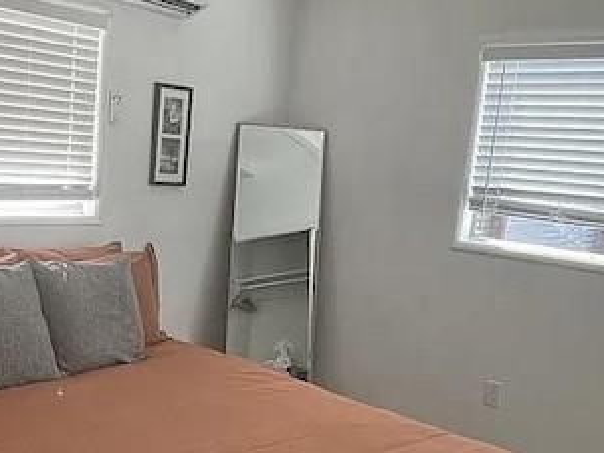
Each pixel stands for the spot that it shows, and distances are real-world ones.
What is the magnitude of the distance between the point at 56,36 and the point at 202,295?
149 centimetres

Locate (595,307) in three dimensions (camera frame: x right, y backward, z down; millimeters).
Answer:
(1178, -3318, 344)

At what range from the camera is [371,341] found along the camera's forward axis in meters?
4.01

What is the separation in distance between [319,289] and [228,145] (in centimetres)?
93

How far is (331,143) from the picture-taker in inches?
163

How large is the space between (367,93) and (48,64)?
1.64 metres

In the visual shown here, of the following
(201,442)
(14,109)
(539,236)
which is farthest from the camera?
(539,236)

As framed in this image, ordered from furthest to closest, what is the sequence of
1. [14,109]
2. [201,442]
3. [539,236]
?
[539,236] → [14,109] → [201,442]

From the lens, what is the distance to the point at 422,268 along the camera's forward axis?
383cm

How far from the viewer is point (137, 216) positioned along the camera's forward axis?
3527 millimetres

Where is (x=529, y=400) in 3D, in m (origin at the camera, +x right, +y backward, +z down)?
(0.99, -3.49, 0.78)

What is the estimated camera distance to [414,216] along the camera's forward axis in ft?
12.7

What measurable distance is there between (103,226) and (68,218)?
20 centimetres

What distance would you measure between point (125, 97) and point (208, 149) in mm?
594

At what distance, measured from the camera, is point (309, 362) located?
13.3ft

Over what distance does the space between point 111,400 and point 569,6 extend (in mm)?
2441

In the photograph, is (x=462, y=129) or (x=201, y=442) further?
(x=462, y=129)

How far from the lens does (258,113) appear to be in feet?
13.5

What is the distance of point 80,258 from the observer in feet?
9.81

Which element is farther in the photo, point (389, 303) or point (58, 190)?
point (389, 303)

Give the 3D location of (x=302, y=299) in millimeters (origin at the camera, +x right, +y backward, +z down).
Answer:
(-8, -4109, 398)

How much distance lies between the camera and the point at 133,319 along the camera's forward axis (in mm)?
2889
